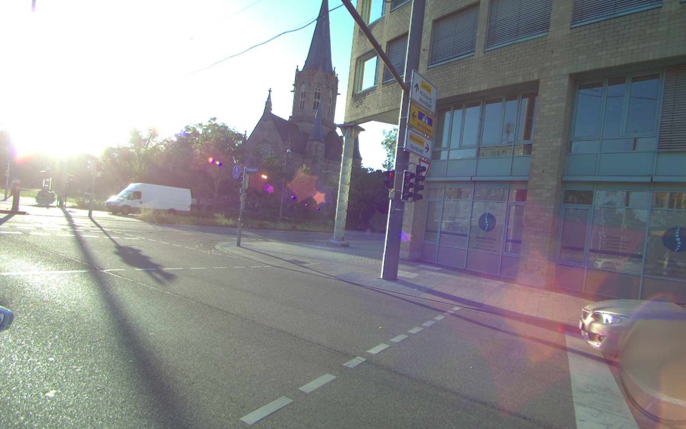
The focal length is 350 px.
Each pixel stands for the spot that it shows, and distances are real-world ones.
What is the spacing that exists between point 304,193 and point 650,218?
2129 inches

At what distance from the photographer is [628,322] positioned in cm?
504

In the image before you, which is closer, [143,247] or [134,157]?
[143,247]

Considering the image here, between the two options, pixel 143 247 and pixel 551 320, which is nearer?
pixel 551 320

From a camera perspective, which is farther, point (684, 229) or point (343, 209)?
point (343, 209)

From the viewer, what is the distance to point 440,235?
50.1 ft

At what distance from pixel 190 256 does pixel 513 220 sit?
37.4 feet

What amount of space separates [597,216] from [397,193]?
659 cm

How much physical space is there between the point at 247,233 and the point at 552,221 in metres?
19.2

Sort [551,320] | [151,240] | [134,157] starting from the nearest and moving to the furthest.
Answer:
[551,320], [151,240], [134,157]

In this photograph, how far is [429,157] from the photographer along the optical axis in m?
11.2

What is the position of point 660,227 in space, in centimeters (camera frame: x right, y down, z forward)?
(923, 9, 1029)

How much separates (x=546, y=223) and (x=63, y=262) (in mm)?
13256

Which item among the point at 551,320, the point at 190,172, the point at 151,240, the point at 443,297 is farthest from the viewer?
the point at 190,172

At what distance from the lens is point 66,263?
289 inches

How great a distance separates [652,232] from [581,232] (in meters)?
1.74

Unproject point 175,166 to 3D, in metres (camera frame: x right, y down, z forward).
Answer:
(-28.19, -9.25, 58.75)

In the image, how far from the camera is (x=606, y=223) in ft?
36.6

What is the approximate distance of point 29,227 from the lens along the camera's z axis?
12.6 metres

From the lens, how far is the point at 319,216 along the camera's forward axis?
75090mm

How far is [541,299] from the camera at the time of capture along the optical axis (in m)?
9.73

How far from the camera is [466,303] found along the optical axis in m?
8.66

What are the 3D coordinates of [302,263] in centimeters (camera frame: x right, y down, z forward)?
(-150, 134, 1243)
